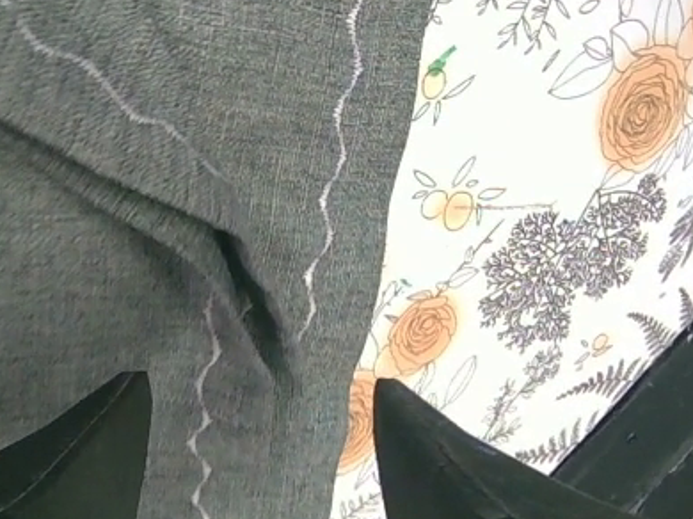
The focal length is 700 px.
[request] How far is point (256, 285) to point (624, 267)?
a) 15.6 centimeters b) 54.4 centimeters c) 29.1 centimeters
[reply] a) 15.6 centimeters
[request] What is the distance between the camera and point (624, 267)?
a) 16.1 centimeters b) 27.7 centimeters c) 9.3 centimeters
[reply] b) 27.7 centimeters
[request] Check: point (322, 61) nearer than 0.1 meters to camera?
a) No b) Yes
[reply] a) No
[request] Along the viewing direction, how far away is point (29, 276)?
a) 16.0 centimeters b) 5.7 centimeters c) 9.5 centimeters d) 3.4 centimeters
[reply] a) 16.0 centimeters
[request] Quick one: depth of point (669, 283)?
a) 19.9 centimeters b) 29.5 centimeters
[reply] b) 29.5 centimeters
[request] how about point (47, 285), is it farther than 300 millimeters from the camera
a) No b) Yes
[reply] a) No
